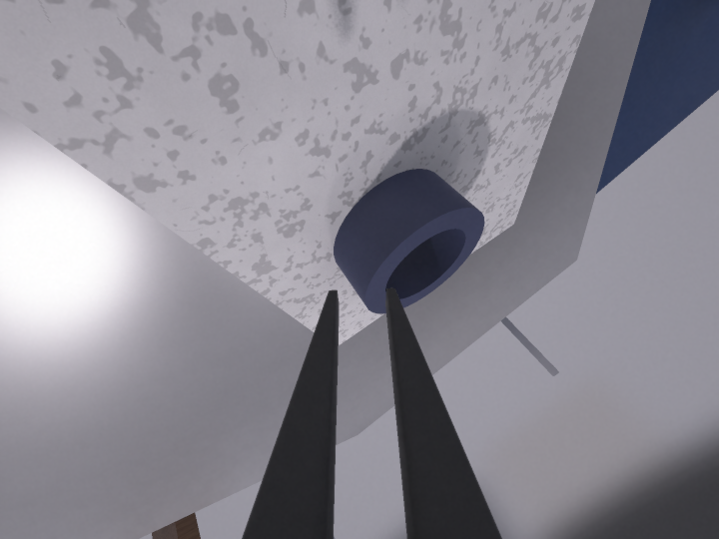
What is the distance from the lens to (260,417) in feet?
1.443

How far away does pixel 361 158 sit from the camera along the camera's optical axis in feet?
0.612

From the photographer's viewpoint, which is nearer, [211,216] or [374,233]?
[211,216]

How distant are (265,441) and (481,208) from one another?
1.747 feet

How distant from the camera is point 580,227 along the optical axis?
2.108 ft

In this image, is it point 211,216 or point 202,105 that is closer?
point 202,105

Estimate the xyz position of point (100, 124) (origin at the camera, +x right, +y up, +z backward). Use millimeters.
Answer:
(-94, 53, -110)

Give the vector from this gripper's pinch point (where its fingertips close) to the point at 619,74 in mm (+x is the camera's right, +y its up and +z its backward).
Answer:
(238, 190, -156)

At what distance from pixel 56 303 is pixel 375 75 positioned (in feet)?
0.647

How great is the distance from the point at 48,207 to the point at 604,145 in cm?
52.4

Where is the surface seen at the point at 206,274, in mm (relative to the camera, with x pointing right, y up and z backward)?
(-96, -3, -190)

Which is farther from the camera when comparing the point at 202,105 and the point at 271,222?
the point at 271,222

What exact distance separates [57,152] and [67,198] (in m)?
0.020

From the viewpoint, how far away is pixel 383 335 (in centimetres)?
46.9

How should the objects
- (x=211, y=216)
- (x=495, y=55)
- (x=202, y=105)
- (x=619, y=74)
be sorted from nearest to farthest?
(x=202, y=105), (x=211, y=216), (x=495, y=55), (x=619, y=74)

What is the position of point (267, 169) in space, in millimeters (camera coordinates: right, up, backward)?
(-48, 52, -158)

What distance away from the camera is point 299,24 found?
120 millimetres

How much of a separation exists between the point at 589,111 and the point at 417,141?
0.734 feet

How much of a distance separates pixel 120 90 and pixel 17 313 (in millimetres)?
123

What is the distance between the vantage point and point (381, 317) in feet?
1.340

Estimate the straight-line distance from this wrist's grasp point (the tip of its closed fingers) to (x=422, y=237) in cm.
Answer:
9.1

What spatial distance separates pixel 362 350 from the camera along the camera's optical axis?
0.468m

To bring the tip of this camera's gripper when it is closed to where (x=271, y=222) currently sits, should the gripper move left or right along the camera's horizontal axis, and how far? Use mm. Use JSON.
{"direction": "left", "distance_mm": 55}

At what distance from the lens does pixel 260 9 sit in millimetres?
110

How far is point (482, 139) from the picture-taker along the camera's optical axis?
0.779ft

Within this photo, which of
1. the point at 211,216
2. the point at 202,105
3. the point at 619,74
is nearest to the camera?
the point at 202,105
